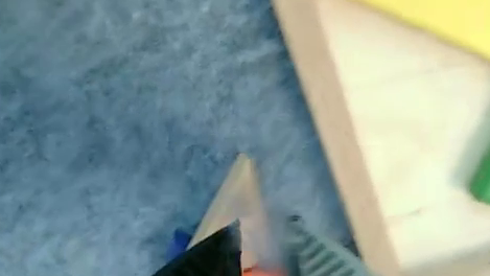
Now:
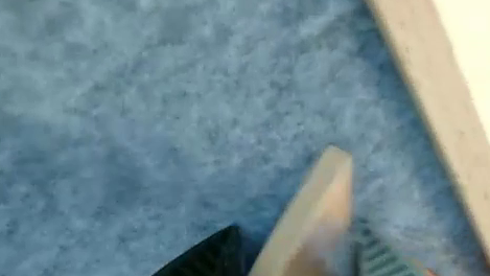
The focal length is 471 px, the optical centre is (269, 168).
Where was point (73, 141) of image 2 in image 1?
[66, 106]
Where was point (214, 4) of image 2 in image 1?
[185, 29]
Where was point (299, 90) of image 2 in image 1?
[235, 102]
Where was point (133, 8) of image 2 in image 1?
[128, 20]
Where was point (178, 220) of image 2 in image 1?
[131, 185]
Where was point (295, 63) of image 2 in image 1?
[235, 81]
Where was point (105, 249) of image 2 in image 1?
[70, 197]
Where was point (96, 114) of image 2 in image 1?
[87, 89]
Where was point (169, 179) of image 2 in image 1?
[130, 150]
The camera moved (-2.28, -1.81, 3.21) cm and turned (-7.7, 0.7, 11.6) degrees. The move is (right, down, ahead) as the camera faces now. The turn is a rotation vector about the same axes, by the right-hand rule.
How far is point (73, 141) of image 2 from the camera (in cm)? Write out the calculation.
Match in image 1: (66, 106)
Lens distortion: small
Without the rotation = (66, 106) rotated by (7.7, -0.7, -11.6) degrees = (40, 84)
Parallax in y = 84 - 141 = -57 px
Pixels from centre = 84 - 168 = -84 px
Depth = (focal length · move down - pixels from centre · move ahead) / parallax = (471 · (-1.81) - (-84) · 3.21) / (-57) = (-852.51 - (-269.64)) / (-57) = -582.87 / (-57) = 10.2 cm
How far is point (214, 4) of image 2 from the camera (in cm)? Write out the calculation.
Match in image 1: (185, 29)
Lens distortion: small
Without the rotation = (185, 29) rotated by (7.7, -0.7, -11.6) degrees = (141, -21)
Parallax in x = 141 - 214 = -73 px
Pixels from centre = 141 - 269 = -128 px
Depth = (focal length · move right - pixels from centre · move ahead) / parallax = (471 · (-2.28) - (-128) · 3.21) / (-73) = (-1073.88 - (-410.88)) / (-73) = -663 / (-73) = 9.1 cm
